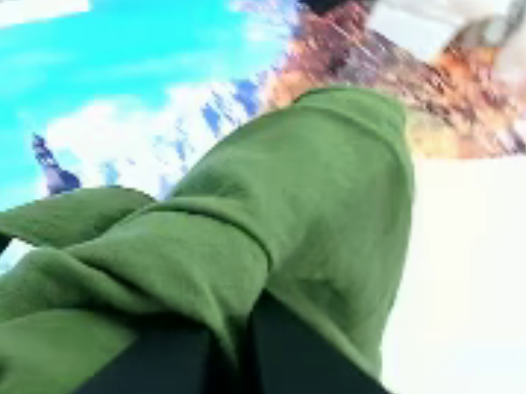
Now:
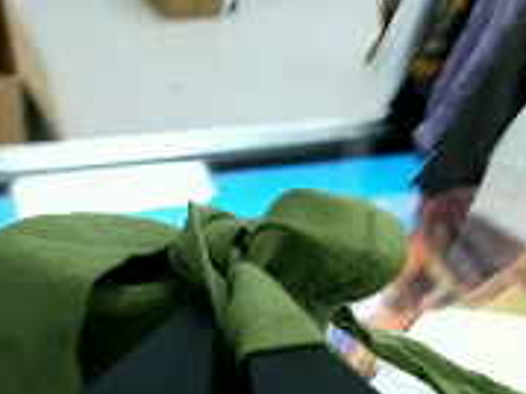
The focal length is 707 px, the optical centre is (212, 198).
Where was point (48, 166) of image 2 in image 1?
out of view
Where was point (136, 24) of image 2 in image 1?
out of view
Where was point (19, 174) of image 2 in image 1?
out of view
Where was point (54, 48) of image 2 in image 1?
out of view
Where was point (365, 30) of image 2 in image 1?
out of view
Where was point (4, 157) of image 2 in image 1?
out of view
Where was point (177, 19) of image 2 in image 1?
out of view
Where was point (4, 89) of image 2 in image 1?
out of view
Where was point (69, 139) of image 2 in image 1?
out of view
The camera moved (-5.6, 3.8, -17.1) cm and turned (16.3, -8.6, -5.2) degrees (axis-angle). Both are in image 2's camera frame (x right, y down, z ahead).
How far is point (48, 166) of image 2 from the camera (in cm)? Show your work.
Match in image 1: out of view, so can't triangulate
Estimated depth ~ 97.6 cm
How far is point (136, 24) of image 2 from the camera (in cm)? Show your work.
Match in image 1: out of view, so can't triangulate
Estimated depth ~ 132.2 cm
